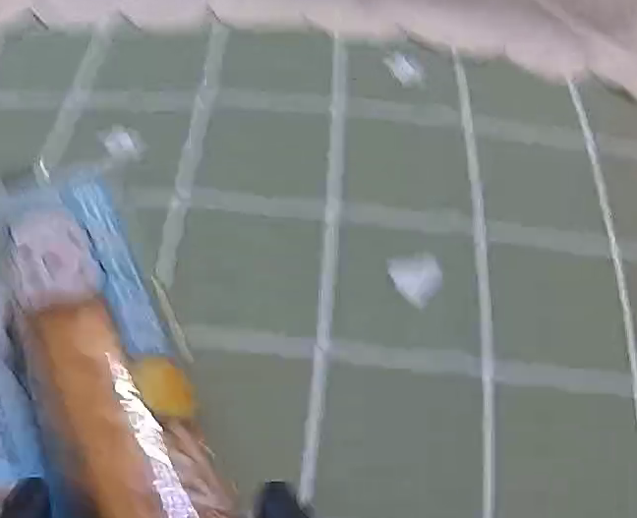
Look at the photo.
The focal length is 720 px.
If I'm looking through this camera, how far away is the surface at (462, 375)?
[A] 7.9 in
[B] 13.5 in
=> [A] 7.9 in
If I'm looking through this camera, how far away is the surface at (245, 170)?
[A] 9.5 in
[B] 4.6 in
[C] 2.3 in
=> [A] 9.5 in
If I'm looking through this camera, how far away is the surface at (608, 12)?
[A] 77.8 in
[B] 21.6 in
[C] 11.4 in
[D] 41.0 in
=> [C] 11.4 in
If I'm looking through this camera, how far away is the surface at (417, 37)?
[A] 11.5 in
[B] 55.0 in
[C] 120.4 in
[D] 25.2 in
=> [A] 11.5 in
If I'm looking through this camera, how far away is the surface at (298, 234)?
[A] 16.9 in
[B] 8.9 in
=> [B] 8.9 in
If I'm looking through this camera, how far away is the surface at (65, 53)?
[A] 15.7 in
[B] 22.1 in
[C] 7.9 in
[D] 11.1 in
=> [D] 11.1 in
